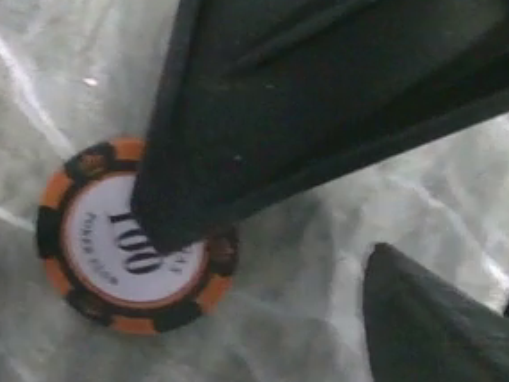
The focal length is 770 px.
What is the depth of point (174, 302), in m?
0.160
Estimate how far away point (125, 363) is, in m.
0.159
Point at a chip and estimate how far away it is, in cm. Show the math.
Pixel: (143, 291)
Edges: (56, 175), (201, 314)
Apparent size = √((201 − 56)² + (314 − 175)²) = 201 px
True size ≈ 4.2 cm
Distance = focal length × true size / apparent size = 770 × 4.2 / 201 = 16.1 cm
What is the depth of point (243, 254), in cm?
16.6
